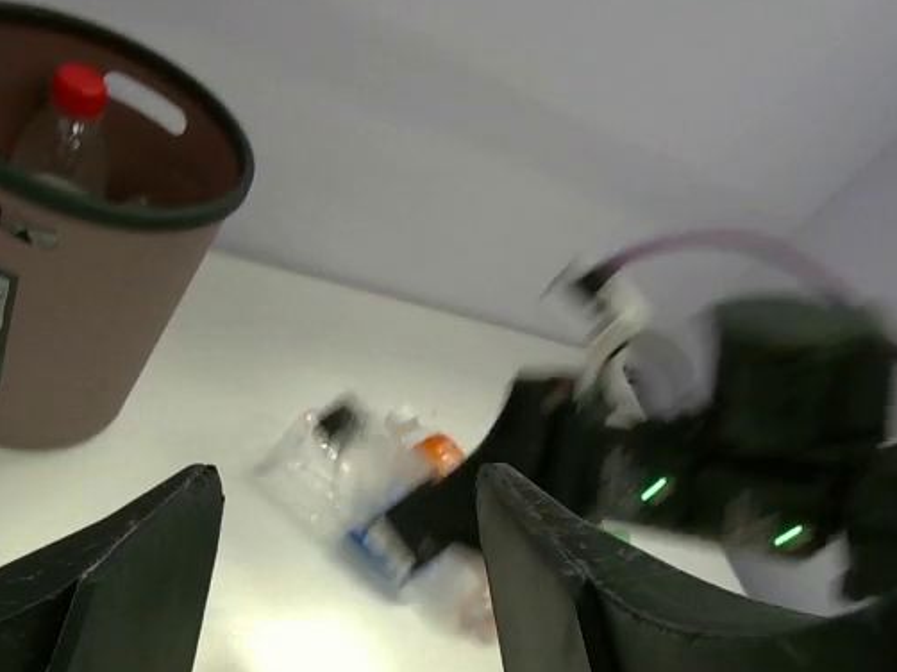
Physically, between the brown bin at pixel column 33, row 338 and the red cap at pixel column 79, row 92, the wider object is the brown bin.
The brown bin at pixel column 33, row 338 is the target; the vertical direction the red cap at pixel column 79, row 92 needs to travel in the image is down.
